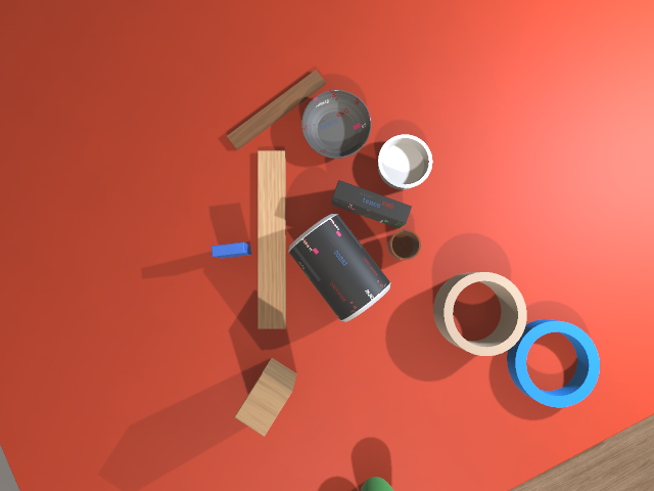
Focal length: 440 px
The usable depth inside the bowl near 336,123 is 22 mm.
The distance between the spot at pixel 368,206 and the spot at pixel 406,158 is 101 mm.
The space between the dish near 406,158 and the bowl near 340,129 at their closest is 20 mm.
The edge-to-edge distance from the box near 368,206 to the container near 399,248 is 4 mm.
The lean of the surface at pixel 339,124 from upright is 90 degrees.
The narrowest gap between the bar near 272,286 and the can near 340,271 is 15 mm.
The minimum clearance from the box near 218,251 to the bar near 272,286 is 9 mm.
